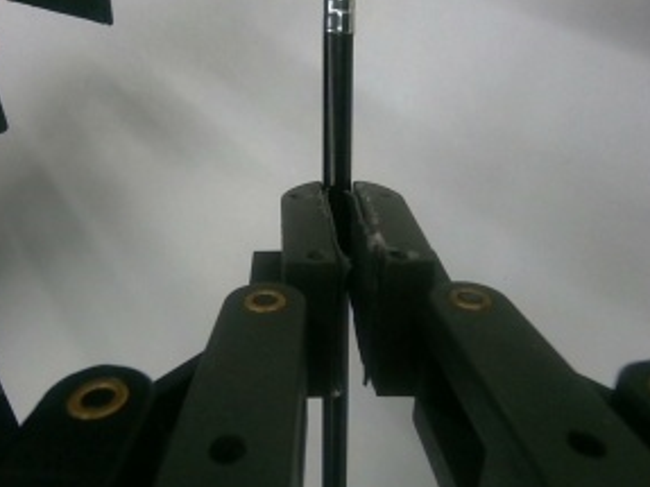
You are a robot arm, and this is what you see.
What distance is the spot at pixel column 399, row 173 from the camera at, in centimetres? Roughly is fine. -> 18 centimetres
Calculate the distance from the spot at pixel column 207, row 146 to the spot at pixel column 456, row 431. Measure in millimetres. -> 189 millimetres
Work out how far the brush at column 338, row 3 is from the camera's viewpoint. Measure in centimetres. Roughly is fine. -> 8 centimetres
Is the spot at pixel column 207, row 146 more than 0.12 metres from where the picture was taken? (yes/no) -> yes
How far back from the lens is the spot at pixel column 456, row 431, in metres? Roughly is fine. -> 0.07 metres
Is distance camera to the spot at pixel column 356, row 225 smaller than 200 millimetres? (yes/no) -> yes
